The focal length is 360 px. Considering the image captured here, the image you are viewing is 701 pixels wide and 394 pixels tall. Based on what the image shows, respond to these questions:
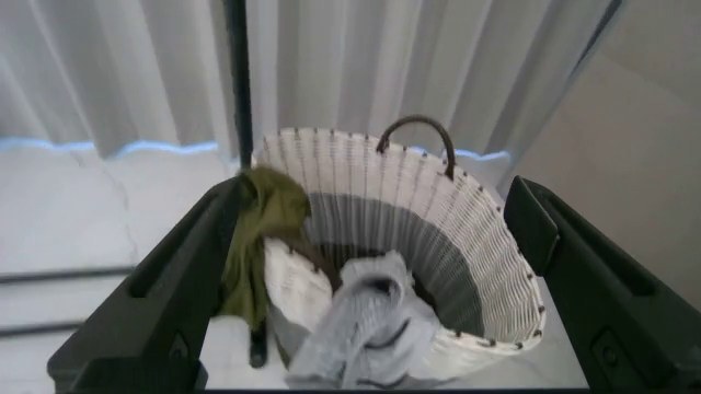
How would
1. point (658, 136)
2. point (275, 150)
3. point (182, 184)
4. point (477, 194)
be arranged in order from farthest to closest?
point (182, 184) → point (658, 136) → point (275, 150) → point (477, 194)

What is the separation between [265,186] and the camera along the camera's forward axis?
1.438 ft

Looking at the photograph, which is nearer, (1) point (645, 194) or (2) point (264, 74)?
(1) point (645, 194)

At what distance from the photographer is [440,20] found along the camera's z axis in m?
1.089

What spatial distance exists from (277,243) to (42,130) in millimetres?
1253

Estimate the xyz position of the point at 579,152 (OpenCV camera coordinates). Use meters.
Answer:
(0.681, -0.129, 1.027)

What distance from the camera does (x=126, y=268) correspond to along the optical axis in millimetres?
907

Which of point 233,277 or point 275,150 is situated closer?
point 233,277

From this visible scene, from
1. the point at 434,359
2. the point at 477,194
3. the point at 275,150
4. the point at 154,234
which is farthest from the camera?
the point at 154,234

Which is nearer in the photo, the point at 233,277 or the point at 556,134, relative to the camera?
the point at 233,277

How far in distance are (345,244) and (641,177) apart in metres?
0.744

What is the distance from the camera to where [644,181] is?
84.9 cm

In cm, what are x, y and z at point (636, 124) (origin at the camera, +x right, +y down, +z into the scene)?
(72.2, -18.1, 87.0)

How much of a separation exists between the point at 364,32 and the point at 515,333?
0.963m

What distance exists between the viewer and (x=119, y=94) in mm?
1148

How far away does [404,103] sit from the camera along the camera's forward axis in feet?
4.090

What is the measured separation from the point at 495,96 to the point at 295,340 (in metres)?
1.144

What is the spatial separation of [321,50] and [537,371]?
3.528 ft

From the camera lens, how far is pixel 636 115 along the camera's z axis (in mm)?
871

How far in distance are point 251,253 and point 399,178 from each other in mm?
329

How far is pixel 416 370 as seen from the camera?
45.8cm

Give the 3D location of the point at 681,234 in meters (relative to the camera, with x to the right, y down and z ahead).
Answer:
(0.740, 0.085, 0.771)

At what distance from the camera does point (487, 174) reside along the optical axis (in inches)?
55.98
